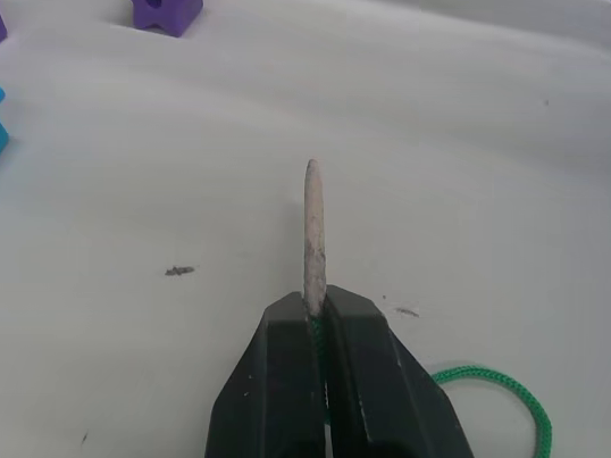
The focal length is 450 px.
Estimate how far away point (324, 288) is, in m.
0.09
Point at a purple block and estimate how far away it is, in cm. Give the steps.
Position in the image: (172, 11)
Edge pixels: (134, 14), (197, 14)
Span in the image = 197 - 134 = 63 px
Physical span ≈ 2.7 cm
Depth = focal length × physical span / span in the image = 450 × 2.7 / 63 = 19.3 cm
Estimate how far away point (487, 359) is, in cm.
11.0
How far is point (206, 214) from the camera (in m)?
0.13
